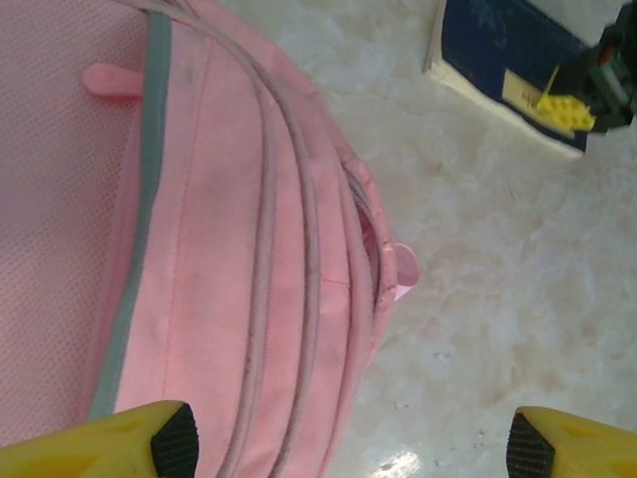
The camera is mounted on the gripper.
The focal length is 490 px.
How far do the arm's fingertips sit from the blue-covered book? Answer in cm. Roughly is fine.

44

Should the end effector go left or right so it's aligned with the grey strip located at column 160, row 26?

left

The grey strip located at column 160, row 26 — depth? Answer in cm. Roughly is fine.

20

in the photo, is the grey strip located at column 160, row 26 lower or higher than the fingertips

higher

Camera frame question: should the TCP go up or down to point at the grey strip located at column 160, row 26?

up

